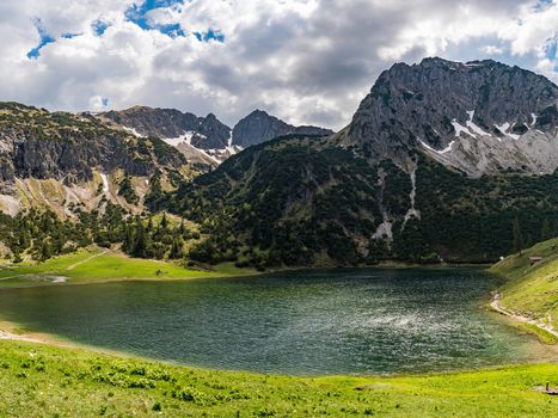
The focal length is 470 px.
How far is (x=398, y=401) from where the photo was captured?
127ft

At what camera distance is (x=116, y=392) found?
30817 mm

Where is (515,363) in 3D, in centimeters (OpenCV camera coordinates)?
(3393, 2241, 7129)

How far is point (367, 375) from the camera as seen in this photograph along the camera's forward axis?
66.4m

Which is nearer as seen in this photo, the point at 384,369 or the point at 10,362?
the point at 10,362

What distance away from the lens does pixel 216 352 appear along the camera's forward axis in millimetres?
79318

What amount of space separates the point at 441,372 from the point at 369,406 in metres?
37.0

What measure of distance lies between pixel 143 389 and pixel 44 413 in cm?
909

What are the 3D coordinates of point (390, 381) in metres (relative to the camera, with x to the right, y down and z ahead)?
(13.08, 20.61, 57.55)

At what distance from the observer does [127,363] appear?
1594 inches

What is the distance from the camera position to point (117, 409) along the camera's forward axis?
2701 cm

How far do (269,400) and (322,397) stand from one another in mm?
5988

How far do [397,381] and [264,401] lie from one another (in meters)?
29.6

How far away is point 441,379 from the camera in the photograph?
60.0 m

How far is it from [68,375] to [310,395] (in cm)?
1889

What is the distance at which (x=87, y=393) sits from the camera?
29403 mm

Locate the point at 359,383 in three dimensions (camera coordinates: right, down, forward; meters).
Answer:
(8.78, 19.53, 53.53)

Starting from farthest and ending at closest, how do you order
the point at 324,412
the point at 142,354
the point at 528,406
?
1. the point at 142,354
2. the point at 528,406
3. the point at 324,412

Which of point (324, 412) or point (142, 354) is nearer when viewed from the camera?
point (324, 412)

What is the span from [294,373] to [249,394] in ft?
110

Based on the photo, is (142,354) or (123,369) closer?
(123,369)

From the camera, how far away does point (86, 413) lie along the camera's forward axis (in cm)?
2529

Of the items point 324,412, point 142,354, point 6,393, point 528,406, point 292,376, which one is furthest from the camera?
point 142,354
